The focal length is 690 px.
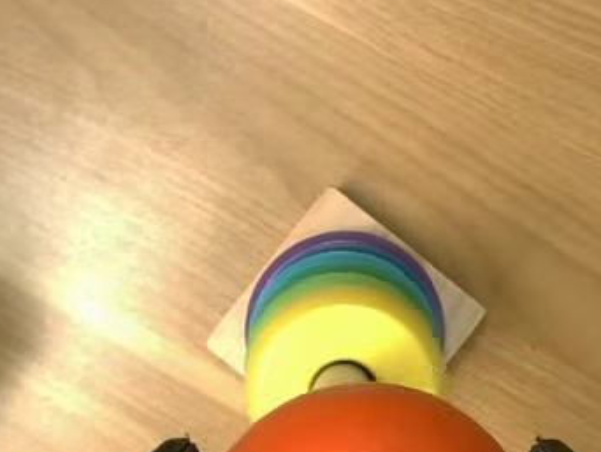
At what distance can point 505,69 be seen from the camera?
29.3 centimetres

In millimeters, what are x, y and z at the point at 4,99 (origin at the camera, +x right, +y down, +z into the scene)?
(-129, -56, 311)

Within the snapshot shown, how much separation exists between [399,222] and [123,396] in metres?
0.143

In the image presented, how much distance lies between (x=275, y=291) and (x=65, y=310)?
13.4cm

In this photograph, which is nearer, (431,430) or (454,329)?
(431,430)

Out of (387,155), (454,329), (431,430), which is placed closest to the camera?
(431,430)

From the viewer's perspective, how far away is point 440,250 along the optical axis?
0.296 meters

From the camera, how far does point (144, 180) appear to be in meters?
0.306

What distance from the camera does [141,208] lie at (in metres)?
0.306

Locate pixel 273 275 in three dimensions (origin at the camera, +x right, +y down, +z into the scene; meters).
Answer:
(-0.009, 0.018, 0.250)

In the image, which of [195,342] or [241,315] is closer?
[241,315]

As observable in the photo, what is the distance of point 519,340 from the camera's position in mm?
293

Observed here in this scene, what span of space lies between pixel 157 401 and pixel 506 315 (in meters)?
0.158

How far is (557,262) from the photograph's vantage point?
11.49 inches

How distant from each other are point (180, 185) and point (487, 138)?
136 millimetres

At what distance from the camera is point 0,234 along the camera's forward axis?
311 mm

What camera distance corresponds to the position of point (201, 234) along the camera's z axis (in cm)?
30.4

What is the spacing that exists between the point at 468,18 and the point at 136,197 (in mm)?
165

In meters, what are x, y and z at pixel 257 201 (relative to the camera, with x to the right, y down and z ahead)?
(-0.018, -0.011, 0.302)

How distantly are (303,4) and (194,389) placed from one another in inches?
6.91

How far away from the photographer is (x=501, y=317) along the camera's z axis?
0.964 feet

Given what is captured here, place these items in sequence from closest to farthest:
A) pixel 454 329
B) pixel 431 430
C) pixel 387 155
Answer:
pixel 431 430, pixel 454 329, pixel 387 155

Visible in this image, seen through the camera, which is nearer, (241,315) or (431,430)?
(431,430)
